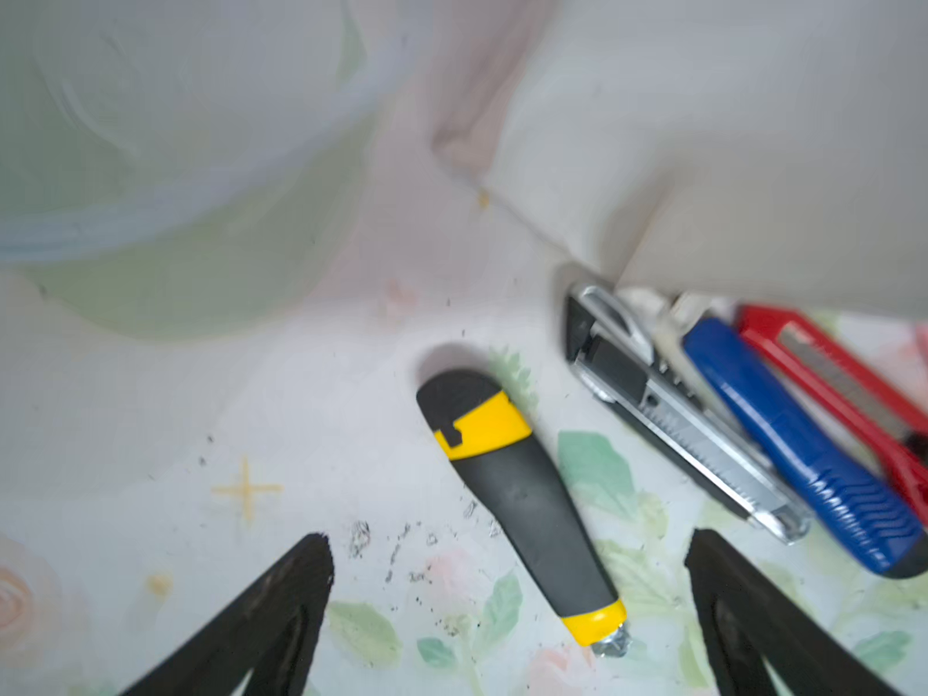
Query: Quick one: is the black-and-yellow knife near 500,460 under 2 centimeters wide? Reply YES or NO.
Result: NO
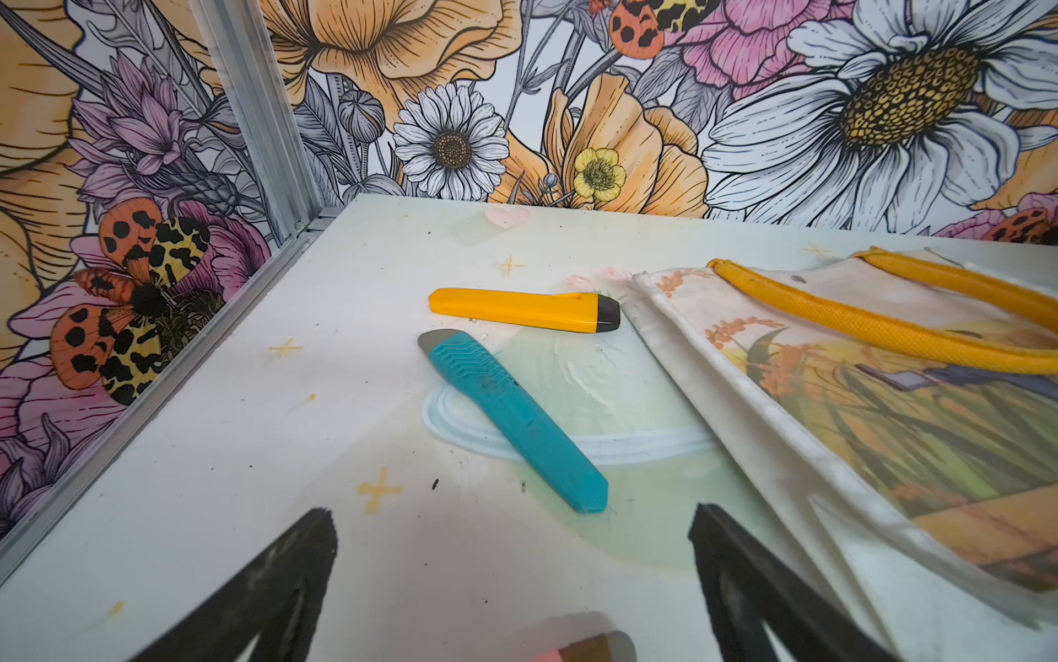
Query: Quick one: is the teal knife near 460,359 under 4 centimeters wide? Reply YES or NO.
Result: YES
